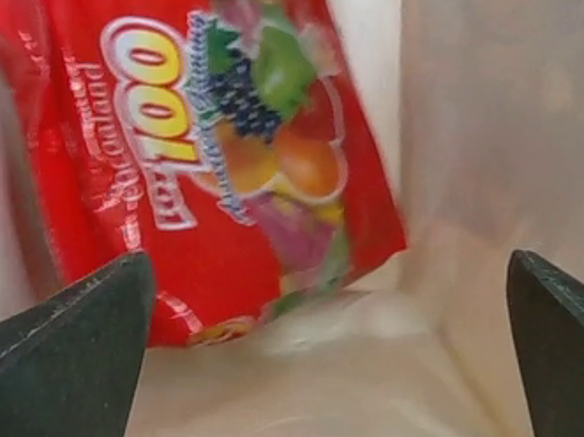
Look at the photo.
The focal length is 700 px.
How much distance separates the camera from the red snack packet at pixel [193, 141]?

about 22.6 cm

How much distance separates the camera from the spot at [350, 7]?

about 34.2 cm

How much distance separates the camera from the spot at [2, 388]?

about 9.1 cm

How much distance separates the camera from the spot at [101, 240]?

about 20.5 cm

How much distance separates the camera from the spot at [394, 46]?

about 35.4 cm

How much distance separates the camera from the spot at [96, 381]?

about 12.2 cm

